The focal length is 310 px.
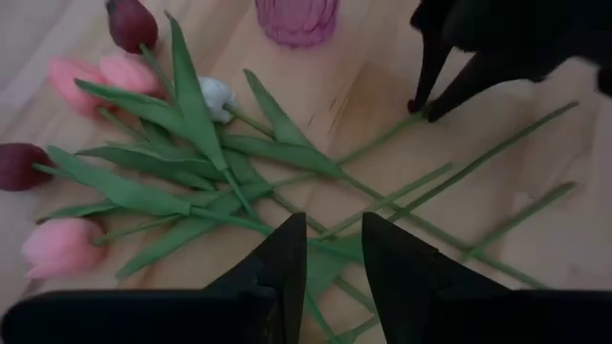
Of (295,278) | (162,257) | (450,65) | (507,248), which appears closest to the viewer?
(295,278)

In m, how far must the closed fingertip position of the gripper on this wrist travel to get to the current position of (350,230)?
0.11

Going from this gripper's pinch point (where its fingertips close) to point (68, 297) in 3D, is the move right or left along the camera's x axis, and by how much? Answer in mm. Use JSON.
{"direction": "left", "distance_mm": 37}

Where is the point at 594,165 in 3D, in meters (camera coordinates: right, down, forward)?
(0.218, -0.007, 0.233)

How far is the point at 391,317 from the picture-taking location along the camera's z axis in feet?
0.26

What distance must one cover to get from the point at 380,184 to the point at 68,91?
23.5 centimetres

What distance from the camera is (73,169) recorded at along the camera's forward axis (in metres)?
0.20

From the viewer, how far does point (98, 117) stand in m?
0.24

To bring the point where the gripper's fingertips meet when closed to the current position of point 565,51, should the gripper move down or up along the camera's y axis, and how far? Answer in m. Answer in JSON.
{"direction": "up", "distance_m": 0.068}

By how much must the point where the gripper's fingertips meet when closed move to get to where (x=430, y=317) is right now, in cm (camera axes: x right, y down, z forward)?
(1.4, 0.9, -5.0)

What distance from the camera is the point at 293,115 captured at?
0.794ft

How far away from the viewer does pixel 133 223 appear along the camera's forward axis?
0.716ft

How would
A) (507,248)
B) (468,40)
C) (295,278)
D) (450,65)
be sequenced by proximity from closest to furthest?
(295,278) → (468,40) → (507,248) → (450,65)

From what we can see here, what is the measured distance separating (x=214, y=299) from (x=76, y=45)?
1.029ft

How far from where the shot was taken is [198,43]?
0.26 metres

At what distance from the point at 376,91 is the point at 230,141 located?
12.1cm

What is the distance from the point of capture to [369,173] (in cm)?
23.0

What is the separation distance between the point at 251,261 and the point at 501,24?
0.439 feet

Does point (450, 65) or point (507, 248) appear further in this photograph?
point (450, 65)

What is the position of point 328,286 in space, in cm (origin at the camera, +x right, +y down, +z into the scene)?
(1.4, 7.5, 20.8)

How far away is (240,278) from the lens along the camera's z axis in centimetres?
6.2

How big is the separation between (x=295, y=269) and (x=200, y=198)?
0.501ft

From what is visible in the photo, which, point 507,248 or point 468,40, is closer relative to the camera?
point 468,40

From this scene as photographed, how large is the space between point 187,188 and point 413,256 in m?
0.19

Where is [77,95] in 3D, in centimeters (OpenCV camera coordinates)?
(-16.5, -5.7, 21.9)

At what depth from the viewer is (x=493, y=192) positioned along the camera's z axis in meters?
0.23

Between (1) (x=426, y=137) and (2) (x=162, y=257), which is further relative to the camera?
(1) (x=426, y=137)
